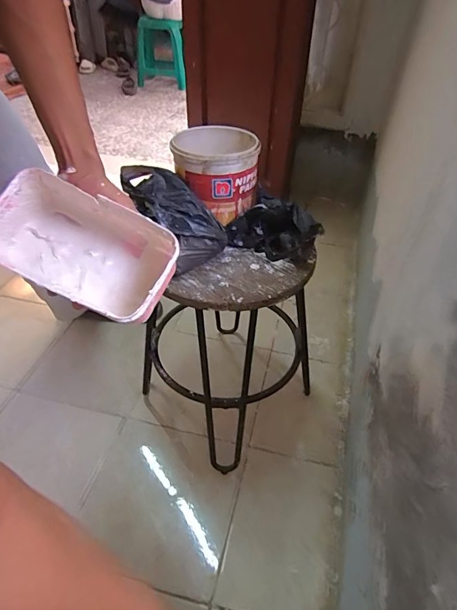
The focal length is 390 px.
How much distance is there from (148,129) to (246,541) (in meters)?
2.563

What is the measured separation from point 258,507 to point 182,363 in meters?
0.470

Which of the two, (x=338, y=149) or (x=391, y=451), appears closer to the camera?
(x=391, y=451)

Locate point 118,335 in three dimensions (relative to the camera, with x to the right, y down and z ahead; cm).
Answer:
(-32.2, 8.9, 116.5)

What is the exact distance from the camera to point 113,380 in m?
1.062

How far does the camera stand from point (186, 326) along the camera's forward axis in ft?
3.974

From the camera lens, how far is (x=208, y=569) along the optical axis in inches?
29.45

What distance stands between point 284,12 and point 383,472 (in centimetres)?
126.3

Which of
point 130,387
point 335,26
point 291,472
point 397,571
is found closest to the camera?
point 397,571

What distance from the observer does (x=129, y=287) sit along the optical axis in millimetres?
468

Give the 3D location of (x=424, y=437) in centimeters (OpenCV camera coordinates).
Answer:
(22.9, 15.5, 45.1)

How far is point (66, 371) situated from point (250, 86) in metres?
1.131

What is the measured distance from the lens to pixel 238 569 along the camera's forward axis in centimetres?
75.2

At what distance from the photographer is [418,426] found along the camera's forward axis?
0.472 m

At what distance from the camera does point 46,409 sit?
983 millimetres

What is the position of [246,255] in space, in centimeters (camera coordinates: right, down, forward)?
(3.4, -9.1, 71.1)

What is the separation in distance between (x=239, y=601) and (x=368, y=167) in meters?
1.522

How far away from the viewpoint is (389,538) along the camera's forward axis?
0.502m

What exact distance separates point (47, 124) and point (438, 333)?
0.523 m

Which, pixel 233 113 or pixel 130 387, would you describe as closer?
pixel 130 387

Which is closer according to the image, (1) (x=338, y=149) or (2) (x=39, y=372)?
(2) (x=39, y=372)

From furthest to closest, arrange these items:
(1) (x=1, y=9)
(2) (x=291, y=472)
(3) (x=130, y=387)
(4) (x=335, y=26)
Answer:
(4) (x=335, y=26) → (3) (x=130, y=387) → (2) (x=291, y=472) → (1) (x=1, y=9)

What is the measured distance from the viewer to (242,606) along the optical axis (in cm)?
70.8
